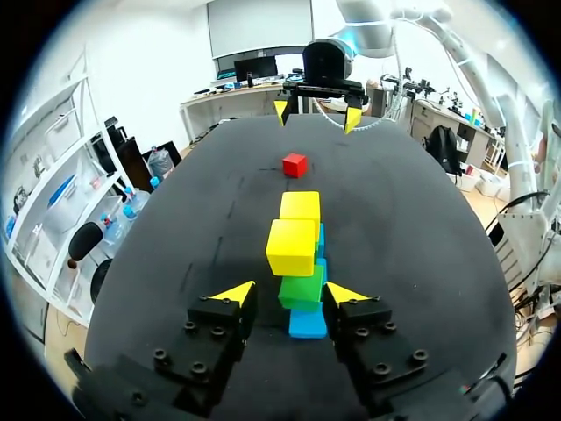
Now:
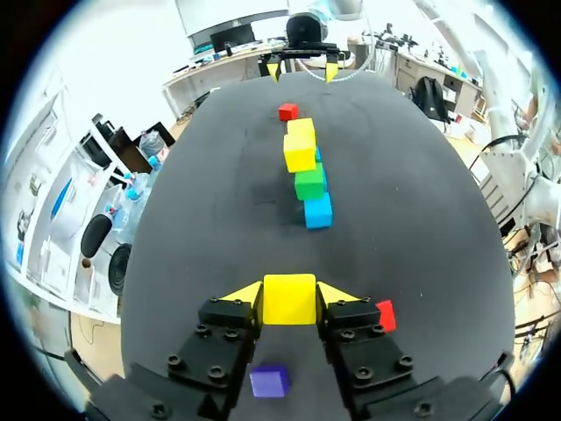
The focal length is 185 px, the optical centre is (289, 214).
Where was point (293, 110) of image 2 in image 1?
[300, 163]
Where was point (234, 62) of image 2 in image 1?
[254, 94]
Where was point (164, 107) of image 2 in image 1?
[179, 127]
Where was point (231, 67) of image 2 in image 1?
[251, 98]
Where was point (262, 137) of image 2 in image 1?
[258, 193]
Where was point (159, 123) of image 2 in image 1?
[171, 142]
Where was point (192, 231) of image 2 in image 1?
[159, 298]
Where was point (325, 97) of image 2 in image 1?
[340, 149]
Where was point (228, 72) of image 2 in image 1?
[247, 103]
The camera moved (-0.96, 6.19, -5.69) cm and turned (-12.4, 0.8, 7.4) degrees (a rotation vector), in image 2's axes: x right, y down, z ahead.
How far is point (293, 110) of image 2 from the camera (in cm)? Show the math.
Same point in image 1: (300, 163)
Lens distortion: too large to triangulate
Estimated depth: about 34.0 cm
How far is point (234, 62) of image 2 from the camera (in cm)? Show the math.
Same point in image 1: (254, 94)
Lens distortion: too large to triangulate
Estimated depth: about 213.0 cm
